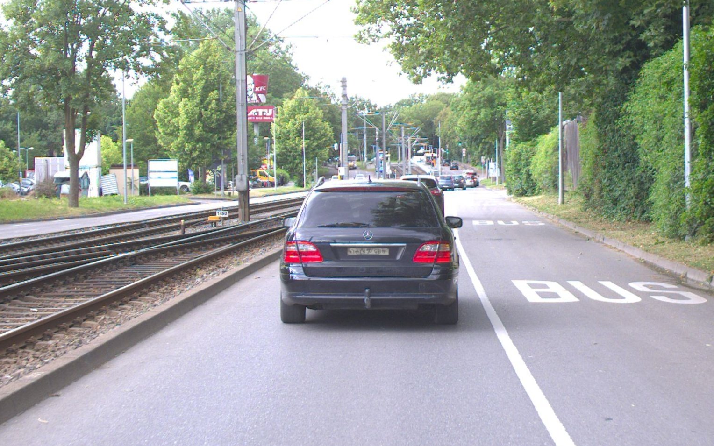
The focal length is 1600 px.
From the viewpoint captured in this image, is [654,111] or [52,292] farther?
[654,111]

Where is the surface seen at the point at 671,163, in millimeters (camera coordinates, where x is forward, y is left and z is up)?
(33048, -6508, 1222)

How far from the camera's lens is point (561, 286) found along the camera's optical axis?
22001mm

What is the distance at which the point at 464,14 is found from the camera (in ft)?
124

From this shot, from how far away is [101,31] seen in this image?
72947mm

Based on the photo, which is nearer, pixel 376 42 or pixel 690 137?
pixel 690 137

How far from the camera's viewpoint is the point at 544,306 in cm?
1862

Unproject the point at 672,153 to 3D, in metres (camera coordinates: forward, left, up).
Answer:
(33.08, -6.55, 1.43)

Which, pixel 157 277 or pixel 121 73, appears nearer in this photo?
pixel 157 277

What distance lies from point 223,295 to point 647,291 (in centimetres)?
576

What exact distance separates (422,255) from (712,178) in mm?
15313

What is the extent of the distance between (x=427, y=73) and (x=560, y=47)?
158 inches

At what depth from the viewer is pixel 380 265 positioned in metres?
14.8

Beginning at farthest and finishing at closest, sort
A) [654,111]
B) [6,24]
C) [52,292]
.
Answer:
[6,24], [654,111], [52,292]

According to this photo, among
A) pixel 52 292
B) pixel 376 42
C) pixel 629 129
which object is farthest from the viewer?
pixel 376 42

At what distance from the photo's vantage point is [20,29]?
73425 mm

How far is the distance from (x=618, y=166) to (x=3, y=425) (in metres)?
37.8

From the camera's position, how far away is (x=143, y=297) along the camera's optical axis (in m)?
19.0

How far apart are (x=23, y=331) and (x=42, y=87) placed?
5909 cm

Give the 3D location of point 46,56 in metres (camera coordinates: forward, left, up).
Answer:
(74.58, 14.41, 7.71)

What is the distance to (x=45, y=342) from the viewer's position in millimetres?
13775

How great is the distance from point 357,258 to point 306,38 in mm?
37750

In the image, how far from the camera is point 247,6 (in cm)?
5142
